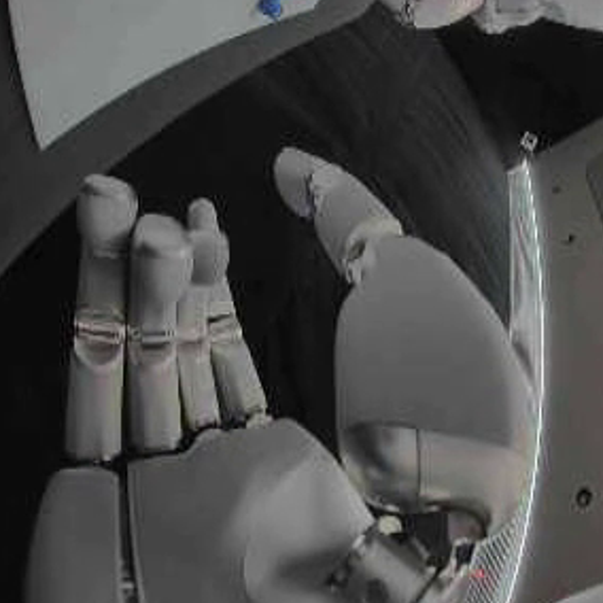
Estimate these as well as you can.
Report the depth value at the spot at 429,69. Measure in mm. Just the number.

1517

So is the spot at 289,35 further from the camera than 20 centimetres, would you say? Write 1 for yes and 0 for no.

1

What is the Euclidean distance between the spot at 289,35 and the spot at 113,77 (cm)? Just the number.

34.2

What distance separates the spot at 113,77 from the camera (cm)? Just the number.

14.8

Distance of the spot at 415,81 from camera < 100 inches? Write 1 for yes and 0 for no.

1

